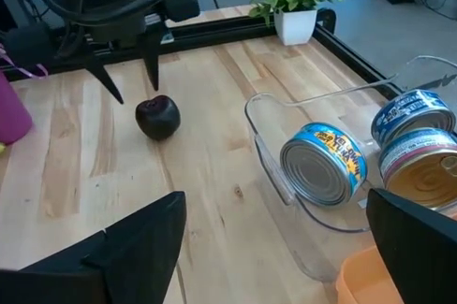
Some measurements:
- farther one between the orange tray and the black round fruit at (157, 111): the black round fruit
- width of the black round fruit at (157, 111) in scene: 53 mm
